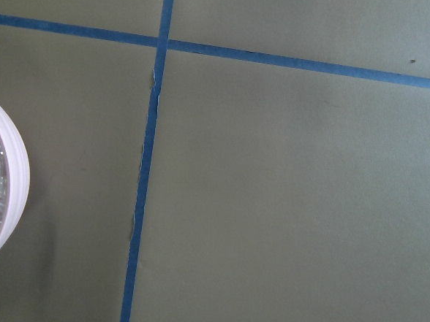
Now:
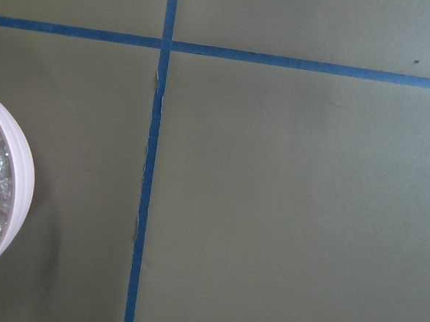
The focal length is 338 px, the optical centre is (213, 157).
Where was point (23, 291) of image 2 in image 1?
[19, 290]
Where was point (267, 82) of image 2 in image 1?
[263, 81]
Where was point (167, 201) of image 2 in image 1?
[163, 200]
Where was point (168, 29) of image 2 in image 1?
[164, 28]
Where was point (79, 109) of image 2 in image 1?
[75, 107]
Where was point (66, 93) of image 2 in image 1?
[62, 92]
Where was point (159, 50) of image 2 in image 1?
[155, 48]
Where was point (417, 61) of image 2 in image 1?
[413, 61]
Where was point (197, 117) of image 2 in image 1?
[193, 116]
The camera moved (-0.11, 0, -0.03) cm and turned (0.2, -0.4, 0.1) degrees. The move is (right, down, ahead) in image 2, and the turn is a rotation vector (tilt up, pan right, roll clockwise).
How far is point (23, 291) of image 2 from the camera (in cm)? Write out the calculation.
Match in image 1: (19, 290)
Lens distortion: small
Corrected for the turn = (19, 290) rotated by (-0.2, 0.4, -0.1) degrees = (22, 291)
Shift in x = 22 - 23 = -1 px, too small to triangulate
Estimated depth ≈ 34.9 cm
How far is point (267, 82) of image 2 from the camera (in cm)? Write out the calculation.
Match in image 1: (263, 81)
Lens distortion: small
Corrected for the turn = (263, 81) rotated by (-0.2, 0.4, -0.1) degrees = (265, 82)
Shift in x = 265 - 267 = -2 px, too small to triangulate
Estimated depth ≈ 34.9 cm
